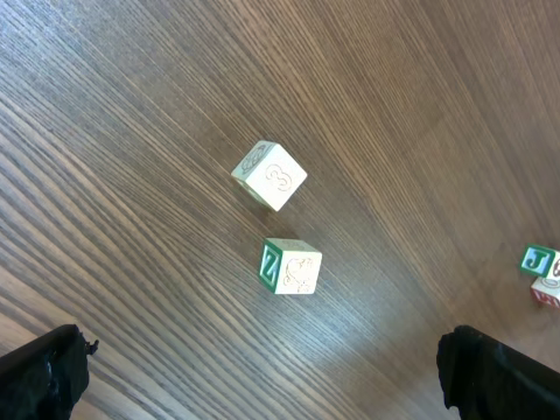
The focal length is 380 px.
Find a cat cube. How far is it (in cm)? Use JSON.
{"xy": [270, 174], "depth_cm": 22.4}
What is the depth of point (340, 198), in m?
0.286
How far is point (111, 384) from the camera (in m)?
0.247
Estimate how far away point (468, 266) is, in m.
0.368
